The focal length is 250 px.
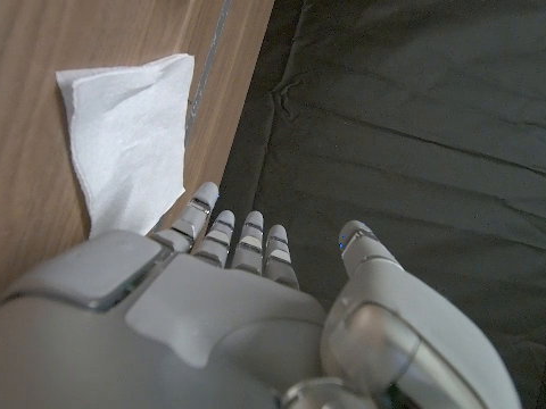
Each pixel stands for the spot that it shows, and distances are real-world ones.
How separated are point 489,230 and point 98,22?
770 millimetres

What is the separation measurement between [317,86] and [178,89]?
0.425 m

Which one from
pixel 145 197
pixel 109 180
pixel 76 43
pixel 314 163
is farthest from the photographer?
pixel 314 163

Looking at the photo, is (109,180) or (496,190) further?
(496,190)

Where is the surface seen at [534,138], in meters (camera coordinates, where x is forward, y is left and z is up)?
(0.618, -0.617, 0.144)

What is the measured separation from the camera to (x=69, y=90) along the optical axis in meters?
0.132

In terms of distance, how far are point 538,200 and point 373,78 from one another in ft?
1.544

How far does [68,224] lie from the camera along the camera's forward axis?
0.155 metres

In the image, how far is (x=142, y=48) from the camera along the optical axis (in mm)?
184

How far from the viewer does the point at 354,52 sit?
1.984ft

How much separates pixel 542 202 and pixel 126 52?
858 mm

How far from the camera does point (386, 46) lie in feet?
2.005

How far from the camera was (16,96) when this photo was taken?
0.108 metres

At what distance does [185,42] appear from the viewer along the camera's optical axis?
0.804 feet

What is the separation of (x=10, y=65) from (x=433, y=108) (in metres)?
0.716

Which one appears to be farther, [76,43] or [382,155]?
[382,155]

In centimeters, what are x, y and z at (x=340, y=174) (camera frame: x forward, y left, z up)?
(58.4, -15.4, 6.3)

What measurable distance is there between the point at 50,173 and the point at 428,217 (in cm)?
66.3

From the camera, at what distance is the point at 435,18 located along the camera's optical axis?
623 mm

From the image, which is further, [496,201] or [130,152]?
[496,201]

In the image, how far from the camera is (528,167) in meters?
0.613

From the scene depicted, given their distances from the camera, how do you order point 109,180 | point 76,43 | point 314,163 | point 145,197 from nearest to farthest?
1. point 76,43
2. point 109,180
3. point 145,197
4. point 314,163

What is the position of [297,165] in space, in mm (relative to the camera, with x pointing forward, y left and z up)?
(579, -55, 82)
